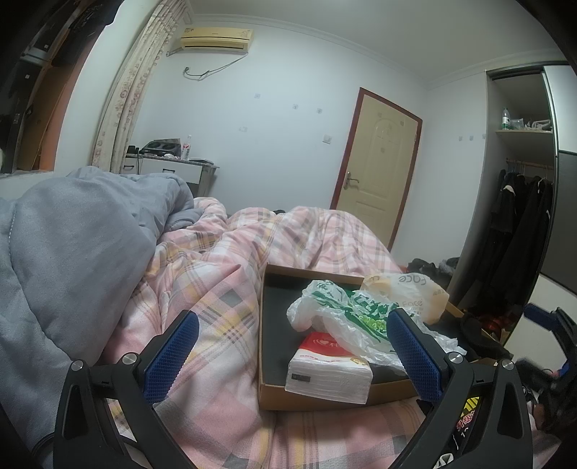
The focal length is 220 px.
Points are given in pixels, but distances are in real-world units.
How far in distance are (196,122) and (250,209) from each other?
1.83 metres

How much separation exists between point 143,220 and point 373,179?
236.7cm

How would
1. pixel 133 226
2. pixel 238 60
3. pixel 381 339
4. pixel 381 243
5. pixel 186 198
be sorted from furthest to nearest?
pixel 238 60
pixel 381 243
pixel 186 198
pixel 133 226
pixel 381 339

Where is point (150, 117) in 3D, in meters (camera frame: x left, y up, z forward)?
(1.462, 1.323, 1.673)

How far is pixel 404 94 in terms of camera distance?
1.97 m

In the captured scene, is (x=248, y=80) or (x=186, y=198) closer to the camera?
(x=186, y=198)

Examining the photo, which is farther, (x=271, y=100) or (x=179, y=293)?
(x=271, y=100)

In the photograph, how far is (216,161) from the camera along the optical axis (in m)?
1.96

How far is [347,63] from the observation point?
1795 millimetres

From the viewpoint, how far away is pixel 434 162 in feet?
6.33

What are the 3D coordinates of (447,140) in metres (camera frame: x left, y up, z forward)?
(-1.646, 1.108, 1.721)

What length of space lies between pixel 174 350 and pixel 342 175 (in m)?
2.29

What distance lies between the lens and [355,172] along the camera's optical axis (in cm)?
217.7

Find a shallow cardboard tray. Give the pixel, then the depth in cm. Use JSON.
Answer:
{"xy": [273, 392], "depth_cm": 12.4}

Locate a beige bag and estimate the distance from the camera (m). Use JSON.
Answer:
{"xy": [407, 291], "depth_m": 0.291}

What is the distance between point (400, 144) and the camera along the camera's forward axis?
2.14m

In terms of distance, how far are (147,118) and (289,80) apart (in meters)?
1.52

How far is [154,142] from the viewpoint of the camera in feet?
5.41

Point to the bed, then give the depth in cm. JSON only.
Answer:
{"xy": [230, 281], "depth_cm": 17.8}

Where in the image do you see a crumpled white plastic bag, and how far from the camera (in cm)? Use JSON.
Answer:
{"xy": [339, 310], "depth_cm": 15.2}

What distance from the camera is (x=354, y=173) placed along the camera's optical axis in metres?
2.18

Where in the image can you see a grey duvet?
[61, 253]
